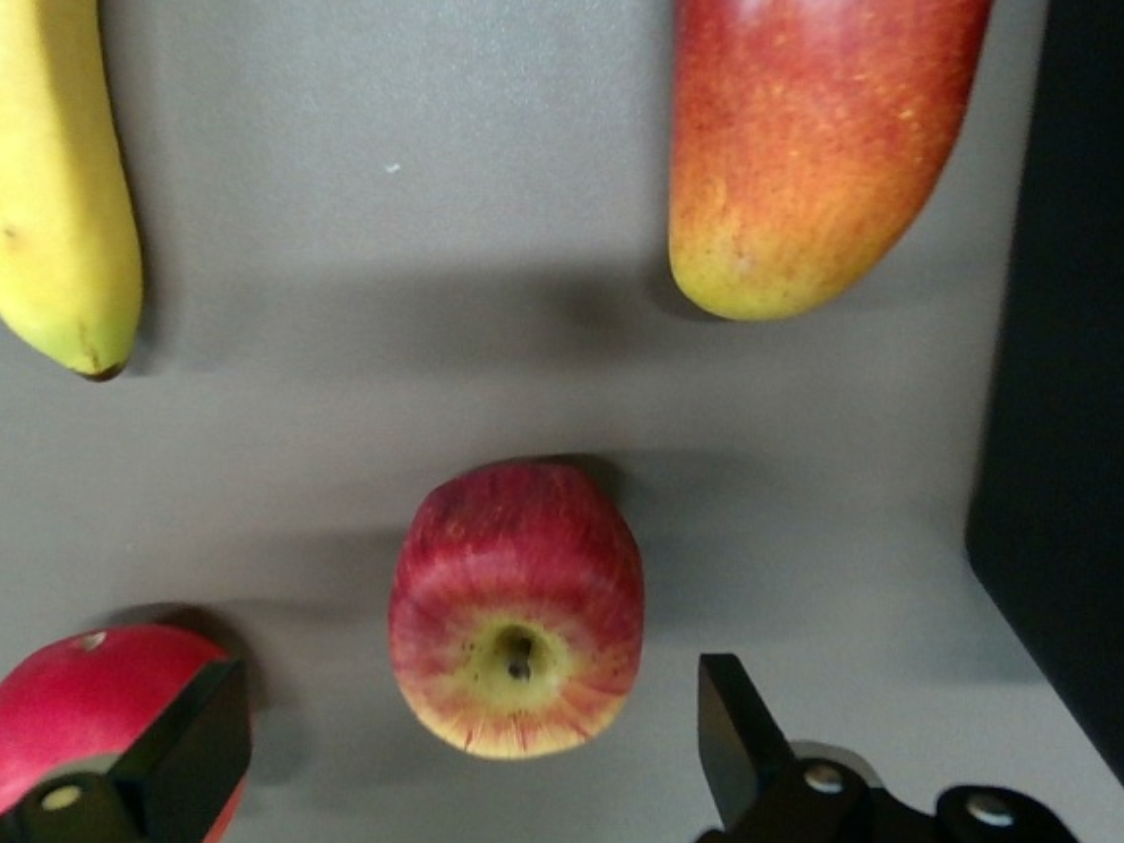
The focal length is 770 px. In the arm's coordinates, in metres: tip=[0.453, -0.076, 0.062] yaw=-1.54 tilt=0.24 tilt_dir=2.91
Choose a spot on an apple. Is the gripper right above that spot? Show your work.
Apple: pixel (514, 607)
Where the gripper would land: (485, 633)
Error right in the image ≈ 0.007 m
Error up in the image ≈ 0.008 m
Image right, in the arm's axes = (cos(yaw), sin(yaw)) = (cos(-1.54), sin(-1.54)) = (0.031, -1.000)
Image up, in the arm's axes = (-sin(yaw), cos(yaw)) = (1.000, 0.031)
Move = error right × image right + error up × image up = 0.007 × (0.031, -1.000) + 0.008 × (1.000, 0.031) = (0.008, -0.007) m
Goal = tip + move = (0.453, -0.076) + (0.008, -0.007) = (0.461, -0.083) m
Distance to move = √(0.008² + (-0.007)²) = 0.011 m
Lined up (within 0.02 m)? 0.011 < 0.02, so yes
